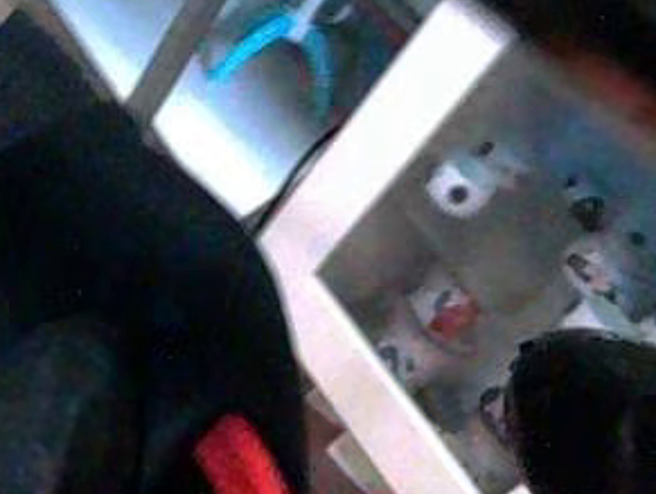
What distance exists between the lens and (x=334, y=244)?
28.82 inches

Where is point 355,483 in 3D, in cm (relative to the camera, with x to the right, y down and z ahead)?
(2.3, 20.7, 79.1)

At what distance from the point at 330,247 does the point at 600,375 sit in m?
0.650

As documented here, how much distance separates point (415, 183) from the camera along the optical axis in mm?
721

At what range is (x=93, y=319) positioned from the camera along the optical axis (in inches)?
3.41

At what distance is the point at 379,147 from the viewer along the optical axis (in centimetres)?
70.0

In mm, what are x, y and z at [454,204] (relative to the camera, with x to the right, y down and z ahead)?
(98, -34, 728)

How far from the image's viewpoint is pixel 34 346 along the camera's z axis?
8.0 cm

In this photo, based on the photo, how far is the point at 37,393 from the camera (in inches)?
2.85

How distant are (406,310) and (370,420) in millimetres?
142

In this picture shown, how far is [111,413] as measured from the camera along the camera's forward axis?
7.9 cm

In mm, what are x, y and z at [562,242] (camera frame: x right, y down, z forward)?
(195, -3, 776)

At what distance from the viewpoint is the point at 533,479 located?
0.312 feet

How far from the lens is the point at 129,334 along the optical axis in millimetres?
88
